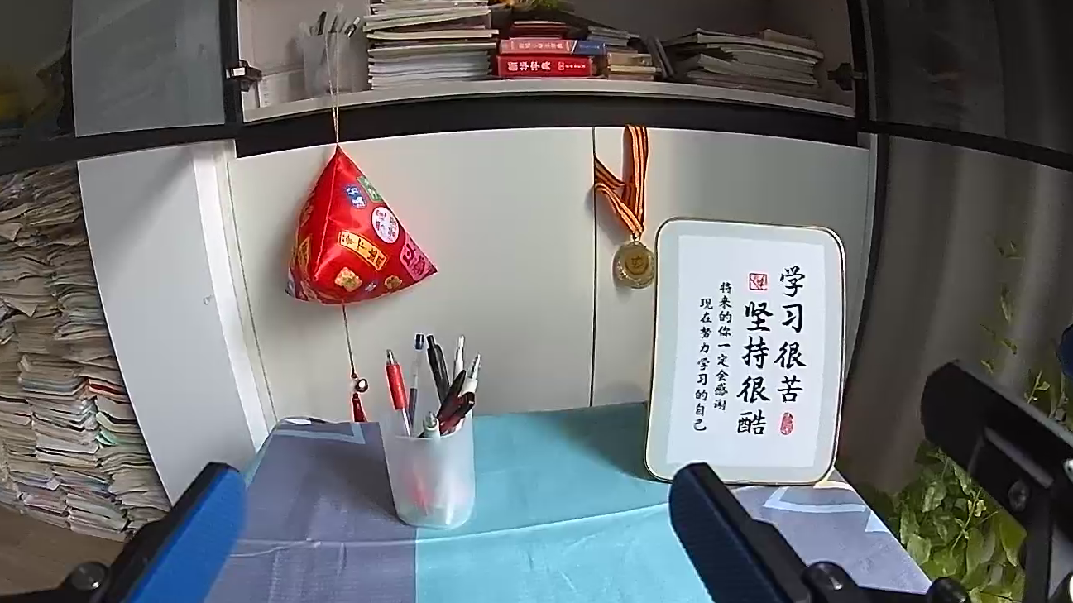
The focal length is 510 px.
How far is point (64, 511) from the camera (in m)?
0.965
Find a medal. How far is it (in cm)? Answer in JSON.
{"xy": [634, 263], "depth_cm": 69.5}
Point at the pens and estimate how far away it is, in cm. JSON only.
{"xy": [440, 381], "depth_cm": 40.9}
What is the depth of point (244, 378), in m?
0.738
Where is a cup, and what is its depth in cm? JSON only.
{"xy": [429, 474], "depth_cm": 37.1}
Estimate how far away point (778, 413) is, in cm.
39.3
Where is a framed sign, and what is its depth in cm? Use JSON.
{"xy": [748, 354], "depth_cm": 40.7}
